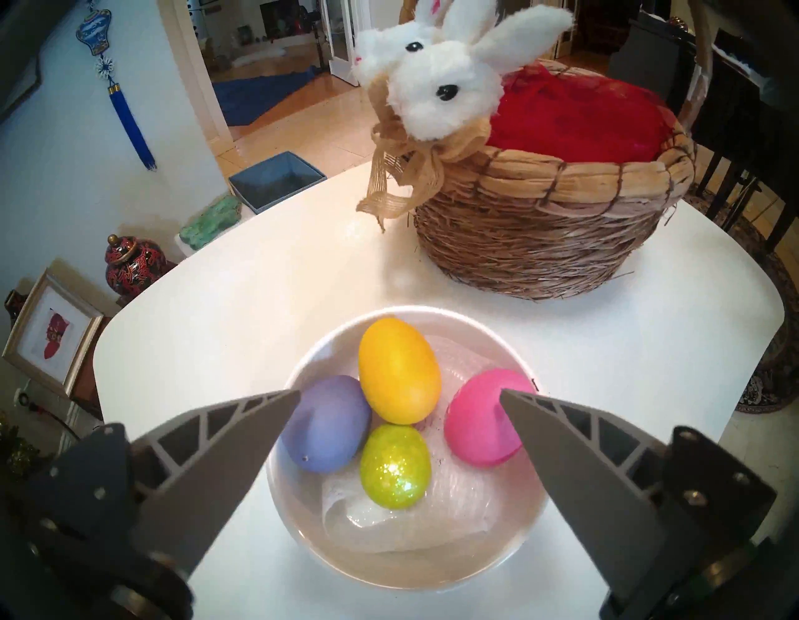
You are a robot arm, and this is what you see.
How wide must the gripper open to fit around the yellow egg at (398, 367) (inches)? Around 1.6 inches.
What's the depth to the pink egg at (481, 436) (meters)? Around 0.139 meters.
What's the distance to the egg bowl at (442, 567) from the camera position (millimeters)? Around 111 millimeters.
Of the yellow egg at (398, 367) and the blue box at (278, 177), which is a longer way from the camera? The blue box.
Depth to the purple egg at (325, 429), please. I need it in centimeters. Around 13.5 centimeters.
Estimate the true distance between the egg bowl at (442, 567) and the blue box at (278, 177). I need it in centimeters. Around 163.0 centimeters.
